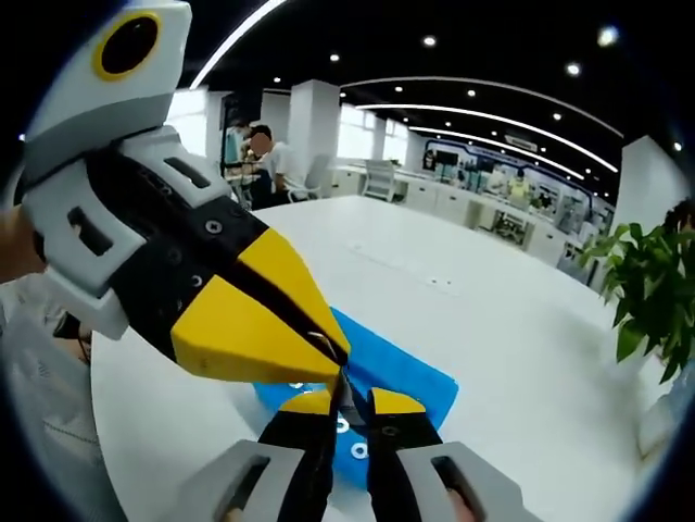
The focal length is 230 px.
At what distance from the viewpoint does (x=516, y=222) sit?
341.1 cm

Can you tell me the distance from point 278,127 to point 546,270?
4.530m

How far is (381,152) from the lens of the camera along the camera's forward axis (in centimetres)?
521.1

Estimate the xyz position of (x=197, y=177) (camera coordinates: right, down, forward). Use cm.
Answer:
(-5.9, -3.8, 6.8)

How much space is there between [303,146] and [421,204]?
2209 millimetres

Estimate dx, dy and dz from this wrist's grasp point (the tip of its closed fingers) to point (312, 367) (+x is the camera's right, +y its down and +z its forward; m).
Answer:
(-0.015, -0.035, -0.064)

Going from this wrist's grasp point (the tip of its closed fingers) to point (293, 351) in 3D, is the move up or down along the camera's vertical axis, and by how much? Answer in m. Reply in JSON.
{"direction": "up", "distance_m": 0.041}

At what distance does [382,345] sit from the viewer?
0.729ft

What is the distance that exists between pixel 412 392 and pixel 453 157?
5227mm

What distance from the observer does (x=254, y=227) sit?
7.0cm

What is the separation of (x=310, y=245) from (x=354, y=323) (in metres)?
0.341

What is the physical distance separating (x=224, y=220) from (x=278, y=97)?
189.64 inches

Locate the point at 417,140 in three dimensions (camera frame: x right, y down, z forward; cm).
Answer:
(177.3, -361.1, 520.7)

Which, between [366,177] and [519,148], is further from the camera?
[519,148]

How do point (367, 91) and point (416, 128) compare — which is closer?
point (367, 91)

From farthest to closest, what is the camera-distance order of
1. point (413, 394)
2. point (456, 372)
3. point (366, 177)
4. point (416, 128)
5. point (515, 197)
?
point (416, 128) > point (515, 197) > point (366, 177) > point (456, 372) > point (413, 394)

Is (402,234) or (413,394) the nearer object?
(413,394)

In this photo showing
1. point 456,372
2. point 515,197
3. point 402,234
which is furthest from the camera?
point 515,197

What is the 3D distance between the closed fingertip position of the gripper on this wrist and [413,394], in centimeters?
11.8

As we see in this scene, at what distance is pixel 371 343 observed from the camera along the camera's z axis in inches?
9.09

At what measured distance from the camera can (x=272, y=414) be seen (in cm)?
18.5

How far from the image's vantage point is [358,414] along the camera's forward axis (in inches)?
3.37

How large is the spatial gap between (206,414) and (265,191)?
2.331 meters

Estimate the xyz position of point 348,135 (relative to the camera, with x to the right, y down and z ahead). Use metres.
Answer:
(-0.073, -3.136, 4.451)

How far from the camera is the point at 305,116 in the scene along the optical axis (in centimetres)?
305.5

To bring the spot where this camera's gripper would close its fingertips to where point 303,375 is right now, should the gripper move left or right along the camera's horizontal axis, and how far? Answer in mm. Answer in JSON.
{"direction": "left", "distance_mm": 18}

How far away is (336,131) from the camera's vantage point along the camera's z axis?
3.505 m
